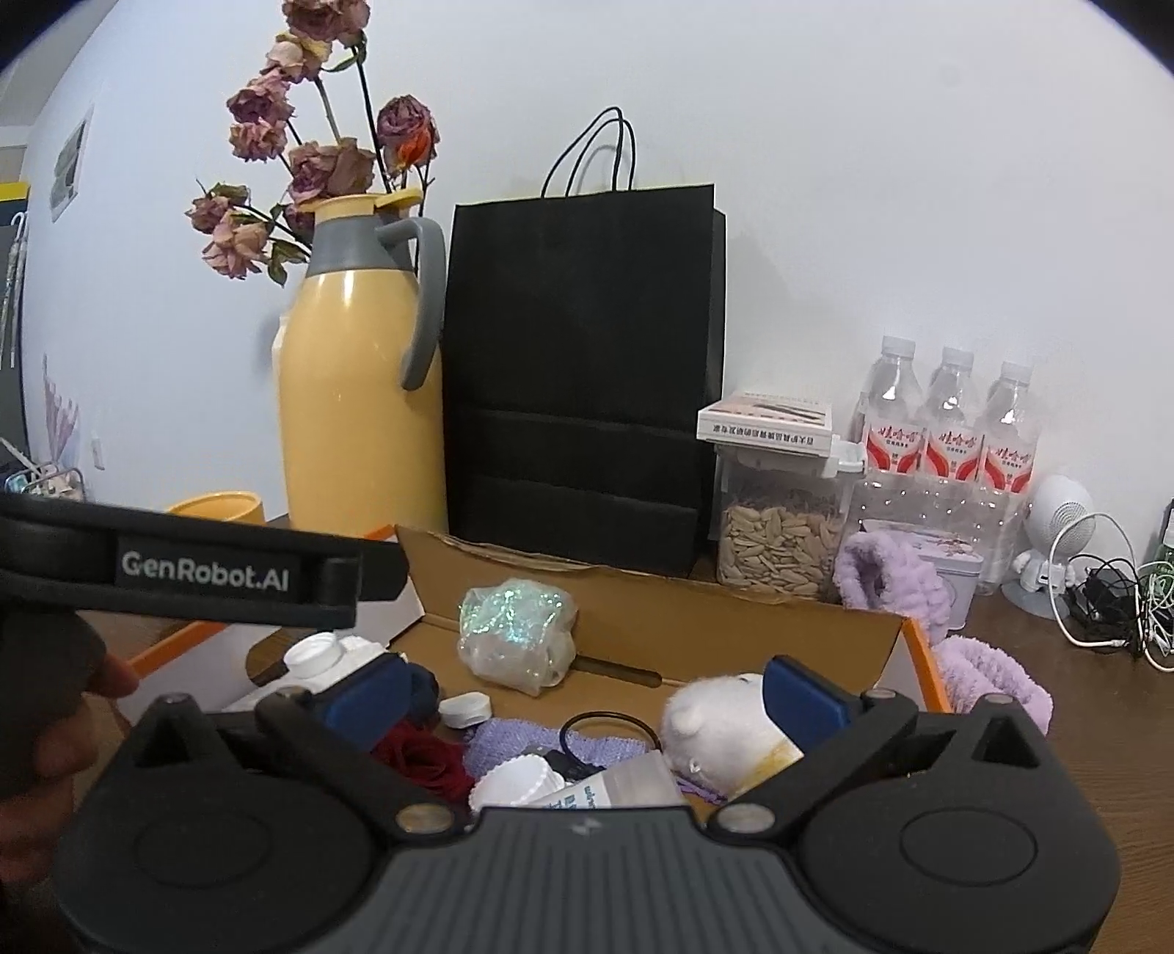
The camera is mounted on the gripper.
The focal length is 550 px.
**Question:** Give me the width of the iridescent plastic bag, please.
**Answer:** 6.5 centimetres

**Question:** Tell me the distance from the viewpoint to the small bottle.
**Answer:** 15.6 centimetres

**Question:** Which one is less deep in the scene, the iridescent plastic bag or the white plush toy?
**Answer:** the white plush toy

